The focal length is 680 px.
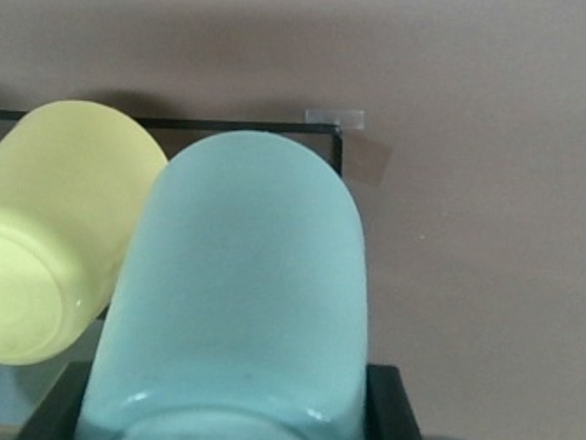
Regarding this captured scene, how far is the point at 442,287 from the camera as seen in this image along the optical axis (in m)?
0.383

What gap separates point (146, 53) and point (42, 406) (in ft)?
0.771

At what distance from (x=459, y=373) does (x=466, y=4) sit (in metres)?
0.212

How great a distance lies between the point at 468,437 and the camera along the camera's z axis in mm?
423

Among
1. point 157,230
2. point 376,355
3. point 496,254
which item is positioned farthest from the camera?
point 376,355

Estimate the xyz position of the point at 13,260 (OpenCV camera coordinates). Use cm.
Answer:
(-8.4, 1.2, 20.2)

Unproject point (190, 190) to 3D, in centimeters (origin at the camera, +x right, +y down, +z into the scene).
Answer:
(-2.6, -0.8, 17.1)

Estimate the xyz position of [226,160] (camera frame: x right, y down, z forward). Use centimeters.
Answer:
(-1.8, -1.6, 17.8)

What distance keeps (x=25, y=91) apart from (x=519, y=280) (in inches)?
11.30

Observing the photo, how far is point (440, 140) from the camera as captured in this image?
13.74 inches

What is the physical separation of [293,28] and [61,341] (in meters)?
0.191

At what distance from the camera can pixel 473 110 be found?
34.2 cm

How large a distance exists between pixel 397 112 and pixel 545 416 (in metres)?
0.209

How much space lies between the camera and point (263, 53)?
0.334 meters

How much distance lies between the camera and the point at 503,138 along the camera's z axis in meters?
0.348

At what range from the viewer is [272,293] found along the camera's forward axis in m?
0.139

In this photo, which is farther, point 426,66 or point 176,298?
point 426,66

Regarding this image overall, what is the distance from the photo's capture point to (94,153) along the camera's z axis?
236 mm

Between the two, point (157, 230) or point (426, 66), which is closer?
point (157, 230)

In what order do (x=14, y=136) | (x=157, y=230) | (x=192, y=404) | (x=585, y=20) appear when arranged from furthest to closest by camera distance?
(x=585, y=20), (x=14, y=136), (x=157, y=230), (x=192, y=404)

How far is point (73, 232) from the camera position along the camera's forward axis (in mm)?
209

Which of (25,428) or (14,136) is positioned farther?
(14,136)

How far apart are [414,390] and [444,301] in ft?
0.201
